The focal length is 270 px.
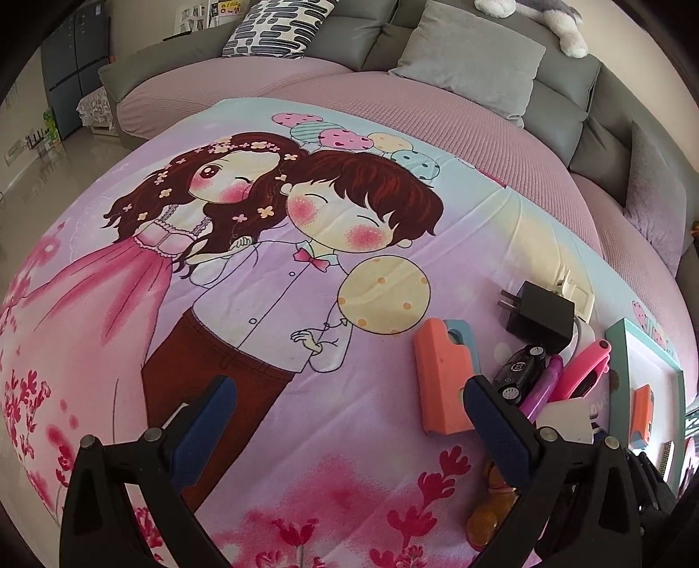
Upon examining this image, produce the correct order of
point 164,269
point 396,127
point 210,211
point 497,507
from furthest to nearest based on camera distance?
1. point 396,127
2. point 210,211
3. point 164,269
4. point 497,507

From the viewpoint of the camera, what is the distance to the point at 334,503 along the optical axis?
11.0 centimetres

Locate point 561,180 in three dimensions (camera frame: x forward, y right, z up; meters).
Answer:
(0.392, 0.452, 0.257)

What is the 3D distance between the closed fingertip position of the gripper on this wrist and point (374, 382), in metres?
0.03

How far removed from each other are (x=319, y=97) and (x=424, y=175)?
0.30 m

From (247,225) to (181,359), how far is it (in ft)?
0.36

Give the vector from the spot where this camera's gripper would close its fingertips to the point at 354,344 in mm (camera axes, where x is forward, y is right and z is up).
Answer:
(29, 4, 9)

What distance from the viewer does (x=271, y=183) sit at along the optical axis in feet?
0.69

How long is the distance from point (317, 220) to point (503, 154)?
0.39 metres

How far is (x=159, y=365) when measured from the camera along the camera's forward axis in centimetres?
12.9

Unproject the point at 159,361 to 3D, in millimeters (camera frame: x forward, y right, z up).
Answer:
(130, -114, -36)

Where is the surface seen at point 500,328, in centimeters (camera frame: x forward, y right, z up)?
(17.9, 11.5, -2.1)

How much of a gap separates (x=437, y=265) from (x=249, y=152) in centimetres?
21.3

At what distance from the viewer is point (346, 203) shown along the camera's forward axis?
21.3cm

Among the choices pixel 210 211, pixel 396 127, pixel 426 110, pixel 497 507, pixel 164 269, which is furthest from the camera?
pixel 426 110

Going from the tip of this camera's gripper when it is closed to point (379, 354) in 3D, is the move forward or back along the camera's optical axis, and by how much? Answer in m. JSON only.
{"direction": "forward", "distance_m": 0.028}

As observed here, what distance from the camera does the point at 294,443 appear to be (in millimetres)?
125

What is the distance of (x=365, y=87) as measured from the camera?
0.44 m

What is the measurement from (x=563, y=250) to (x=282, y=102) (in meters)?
0.45

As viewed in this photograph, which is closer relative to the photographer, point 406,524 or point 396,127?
point 406,524

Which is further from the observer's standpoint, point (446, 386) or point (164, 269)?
point (164, 269)

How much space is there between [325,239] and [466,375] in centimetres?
13.4

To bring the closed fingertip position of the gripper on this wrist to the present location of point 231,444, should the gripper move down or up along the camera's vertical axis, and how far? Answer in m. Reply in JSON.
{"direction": "down", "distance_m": 0.041}

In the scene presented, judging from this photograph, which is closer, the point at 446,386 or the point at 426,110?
the point at 446,386

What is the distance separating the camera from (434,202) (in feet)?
0.77

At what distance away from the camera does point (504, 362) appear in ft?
0.55

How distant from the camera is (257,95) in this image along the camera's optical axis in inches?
16.53
